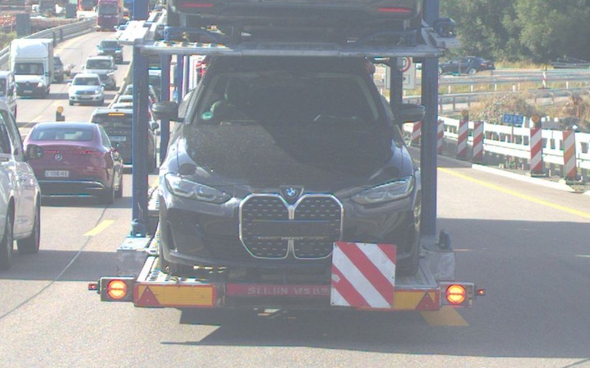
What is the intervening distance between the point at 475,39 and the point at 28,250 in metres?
7.92

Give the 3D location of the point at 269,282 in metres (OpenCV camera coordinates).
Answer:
(-0.19, 0.72, 16.22)

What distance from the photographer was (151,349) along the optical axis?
14470 mm

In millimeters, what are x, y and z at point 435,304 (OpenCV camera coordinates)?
(939, 805, 14838)

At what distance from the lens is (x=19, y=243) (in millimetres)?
22041

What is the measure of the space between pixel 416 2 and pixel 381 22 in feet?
2.77

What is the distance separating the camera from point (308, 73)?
16512mm

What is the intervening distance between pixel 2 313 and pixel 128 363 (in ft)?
12.1

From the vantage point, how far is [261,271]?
16402mm

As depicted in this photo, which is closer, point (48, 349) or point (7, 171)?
point (48, 349)

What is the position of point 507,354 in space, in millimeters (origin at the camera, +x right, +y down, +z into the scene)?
(1360, 1085, 14210)

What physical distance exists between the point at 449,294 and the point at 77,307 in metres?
4.14

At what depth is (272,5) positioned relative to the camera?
15.3 metres

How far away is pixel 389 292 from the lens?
14.7 m

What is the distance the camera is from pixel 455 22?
59.4 ft

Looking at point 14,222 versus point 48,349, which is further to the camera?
point 14,222

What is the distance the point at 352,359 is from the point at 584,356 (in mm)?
1551

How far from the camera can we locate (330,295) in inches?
587

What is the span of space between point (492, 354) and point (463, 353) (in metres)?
0.32

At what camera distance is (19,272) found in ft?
71.6
